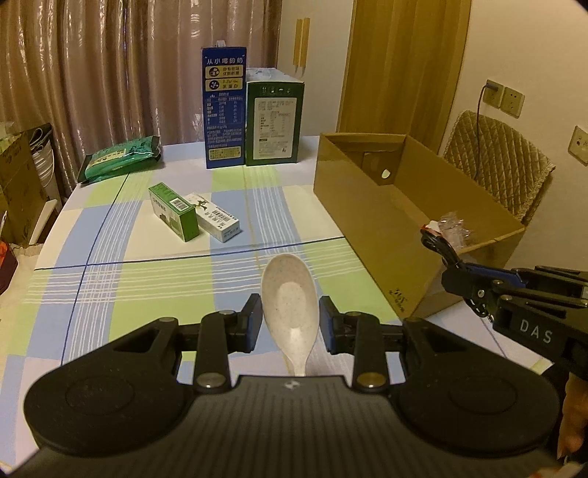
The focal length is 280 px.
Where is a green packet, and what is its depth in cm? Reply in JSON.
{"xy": [135, 155], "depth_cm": 55.7}
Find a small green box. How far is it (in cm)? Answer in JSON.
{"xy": [170, 206], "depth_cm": 40.0}
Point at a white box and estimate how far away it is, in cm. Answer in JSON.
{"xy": [221, 224], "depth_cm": 42.3}
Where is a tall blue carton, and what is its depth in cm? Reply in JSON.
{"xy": [223, 63], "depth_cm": 46.3}
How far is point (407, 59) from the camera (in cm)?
71.1
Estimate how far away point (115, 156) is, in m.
0.542
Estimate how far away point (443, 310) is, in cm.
35.0
